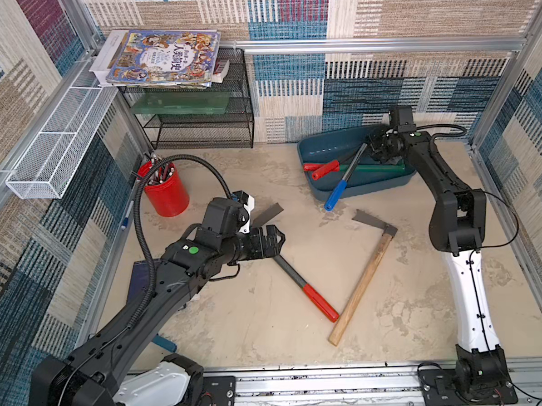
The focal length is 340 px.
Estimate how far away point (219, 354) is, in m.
0.805
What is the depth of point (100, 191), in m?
0.993
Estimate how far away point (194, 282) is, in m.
0.539
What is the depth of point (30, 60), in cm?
74.2
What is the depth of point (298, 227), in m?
1.052
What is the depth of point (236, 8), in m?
0.890
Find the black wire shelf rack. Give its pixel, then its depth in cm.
(233, 129), 122.3 cm
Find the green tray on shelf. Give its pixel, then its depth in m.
(170, 102), 1.018 m
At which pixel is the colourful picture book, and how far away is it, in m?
(181, 59), 0.812 m
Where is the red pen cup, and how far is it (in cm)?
(165, 189), 94.7 cm
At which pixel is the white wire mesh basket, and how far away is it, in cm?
(61, 144), 76.4 cm
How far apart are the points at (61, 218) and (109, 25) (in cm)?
51.6
